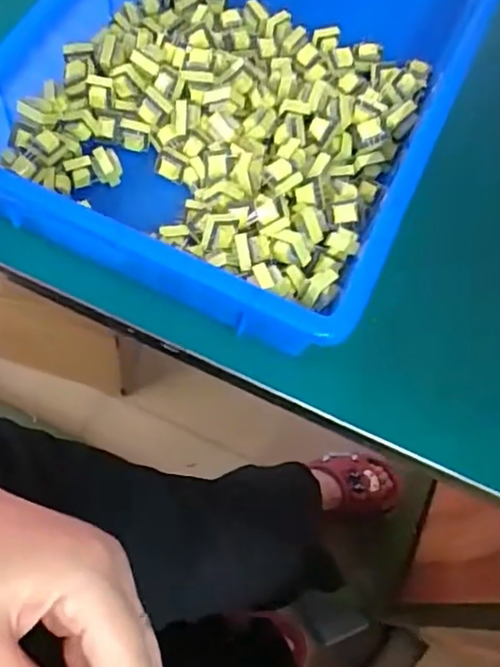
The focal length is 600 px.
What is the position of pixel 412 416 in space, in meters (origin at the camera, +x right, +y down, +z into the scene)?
(0.104, 0.057, 0.427)

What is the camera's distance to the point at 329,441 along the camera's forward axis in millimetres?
996

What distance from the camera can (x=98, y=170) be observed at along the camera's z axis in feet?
1.187

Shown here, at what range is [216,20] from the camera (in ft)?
1.429

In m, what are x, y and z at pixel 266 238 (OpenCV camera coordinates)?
(0.005, -0.050, 0.334)

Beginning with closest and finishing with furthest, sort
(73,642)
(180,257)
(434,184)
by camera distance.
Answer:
(73,642) → (180,257) → (434,184)

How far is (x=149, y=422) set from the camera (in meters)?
1.056

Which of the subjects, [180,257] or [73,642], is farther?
[180,257]

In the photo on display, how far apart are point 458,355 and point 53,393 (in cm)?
81.7

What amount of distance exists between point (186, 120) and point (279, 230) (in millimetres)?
104

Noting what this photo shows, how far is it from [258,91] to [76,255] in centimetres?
14.9

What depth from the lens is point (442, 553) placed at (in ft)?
2.832

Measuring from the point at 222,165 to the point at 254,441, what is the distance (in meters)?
0.728

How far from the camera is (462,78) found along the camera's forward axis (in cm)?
36.5

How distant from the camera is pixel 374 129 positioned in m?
0.383

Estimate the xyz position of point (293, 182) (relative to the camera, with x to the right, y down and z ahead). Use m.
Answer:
(0.020, -0.082, 0.345)

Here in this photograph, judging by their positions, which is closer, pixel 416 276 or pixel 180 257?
pixel 180 257

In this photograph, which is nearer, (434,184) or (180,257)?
(180,257)

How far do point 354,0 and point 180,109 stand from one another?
21.6 centimetres

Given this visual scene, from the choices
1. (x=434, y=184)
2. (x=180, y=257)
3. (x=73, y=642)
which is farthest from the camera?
(x=434, y=184)

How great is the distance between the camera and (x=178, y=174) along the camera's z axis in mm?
379

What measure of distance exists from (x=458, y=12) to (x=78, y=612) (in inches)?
18.49

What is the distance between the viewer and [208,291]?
303mm
